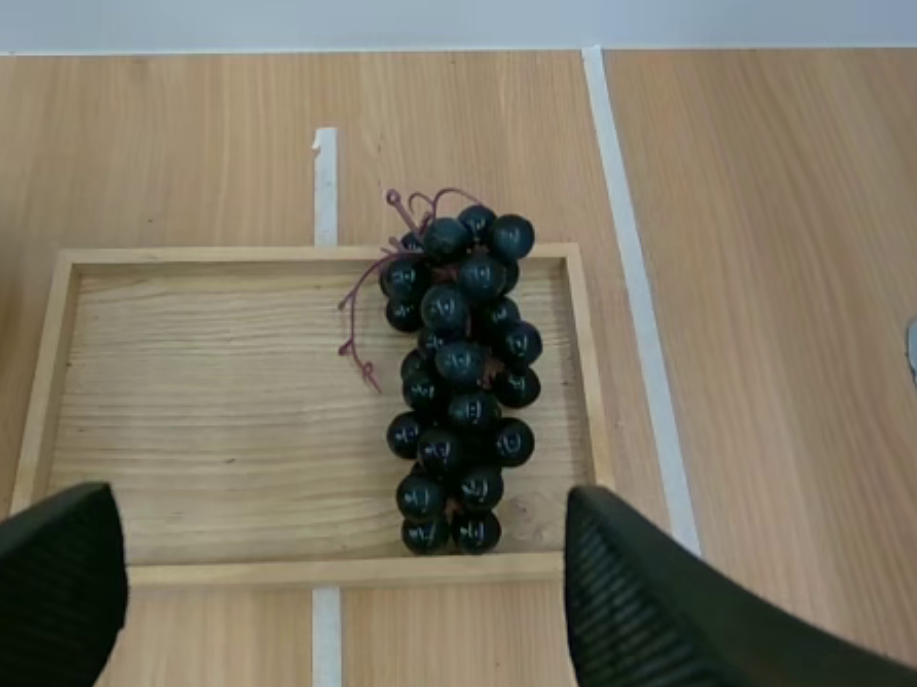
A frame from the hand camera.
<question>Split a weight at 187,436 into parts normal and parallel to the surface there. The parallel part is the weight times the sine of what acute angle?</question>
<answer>0 deg</answer>
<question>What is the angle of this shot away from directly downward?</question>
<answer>23 deg</answer>
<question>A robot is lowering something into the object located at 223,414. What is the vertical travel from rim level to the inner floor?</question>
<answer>15 mm</answer>
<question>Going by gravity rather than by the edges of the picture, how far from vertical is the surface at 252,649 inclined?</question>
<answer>90 deg</answer>
